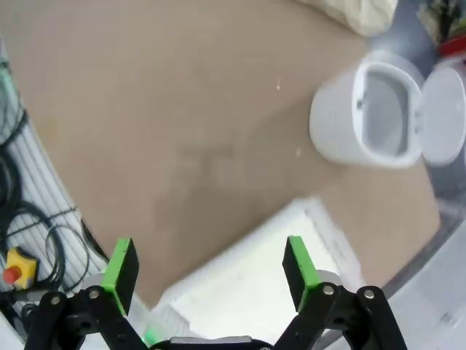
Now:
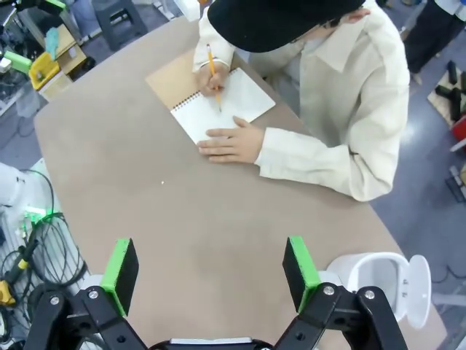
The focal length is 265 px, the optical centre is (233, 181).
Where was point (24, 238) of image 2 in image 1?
out of view
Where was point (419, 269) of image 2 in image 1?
[441, 84]
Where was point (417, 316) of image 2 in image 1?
[447, 142]
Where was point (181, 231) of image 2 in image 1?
[135, 41]
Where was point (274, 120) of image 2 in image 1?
out of view
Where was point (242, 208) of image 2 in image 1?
[214, 17]
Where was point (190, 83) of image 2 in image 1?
out of view
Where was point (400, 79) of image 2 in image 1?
out of view
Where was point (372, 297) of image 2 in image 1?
on the gripper
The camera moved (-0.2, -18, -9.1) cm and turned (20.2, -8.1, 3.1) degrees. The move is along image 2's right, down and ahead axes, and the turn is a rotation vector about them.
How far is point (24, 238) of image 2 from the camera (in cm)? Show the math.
In image 1: out of view, so can't triangulate
Depth by eye ≈ 62.3 cm
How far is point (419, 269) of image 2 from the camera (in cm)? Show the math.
In image 1: (441, 84)
Lens distortion: too large to triangulate
Depth by eye ≈ 31.2 cm
